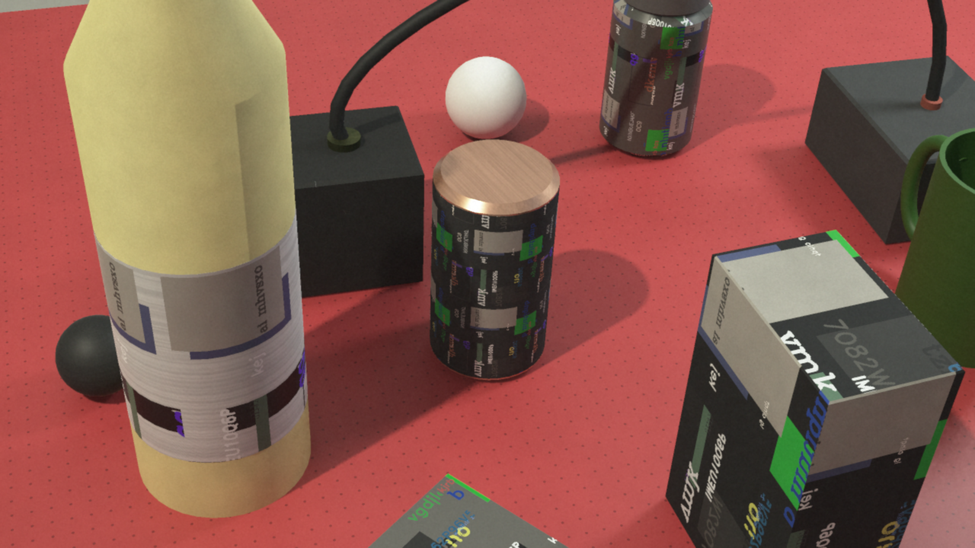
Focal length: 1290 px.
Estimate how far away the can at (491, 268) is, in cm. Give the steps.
Actual size ~ 13.3 cm
Opposite edges: (487, 380), (497, 140)
Size in the image = sqrt((497 - 487)**2 + (380 - 140)**2) = 240 px
Depth = focal length * actual size / size in the image = 1290 * 13.3 / 240 = 71.5 cm
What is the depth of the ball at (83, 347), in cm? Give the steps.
Actual size ~ 4.1 cm
Opposite edges: (78, 320), (93, 396)
Size in the image = sqrt((93 - 78)**2 + (396 - 320)**2) = 77 px
Depth = focal length * actual size / size in the image = 1290 * 4.1 / 77 = 68.7 cm
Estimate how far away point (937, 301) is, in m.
0.729
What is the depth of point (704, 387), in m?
0.589
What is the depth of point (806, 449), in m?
0.510
